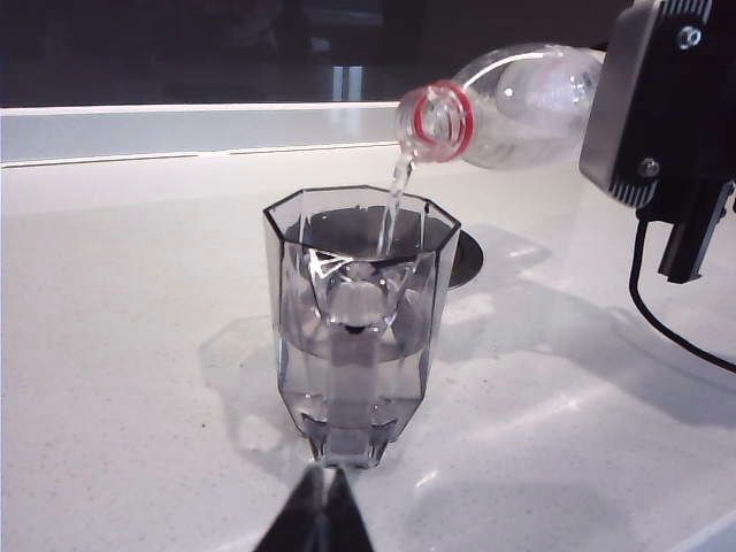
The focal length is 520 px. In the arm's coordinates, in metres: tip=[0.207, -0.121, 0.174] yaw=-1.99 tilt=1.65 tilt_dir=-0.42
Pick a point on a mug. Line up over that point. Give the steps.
Mug: pixel (358, 322)
Spot straight below the gripper: below the picture
Offset right in the picture ≈ 0.003 m
Offset up in the picture ≈ 0.091 m
Picture right, in the arm's axes = (cos(yaw), sin(yaw)) = (cos(-1.99), sin(-1.99)) = (-0.407, -0.913)
Picture up, in the arm's axes = (-sin(yaw), cos(yaw)) = (0.913, -0.407)
Move = offset right · picture right + offset up · picture up = 0.003 · (-0.407, -0.913) + 0.091 · (0.913, -0.407) = (0.082, -0.040) m
Goal = tip + move = (0.207, -0.121) + (0.082, -0.040) = (0.289, -0.161) m
Distance to move = √(0.082² + (-0.040)²) = 0.091 m
Already lined up (within 0.02 m)? 0.091 ≥ 0.02, so no
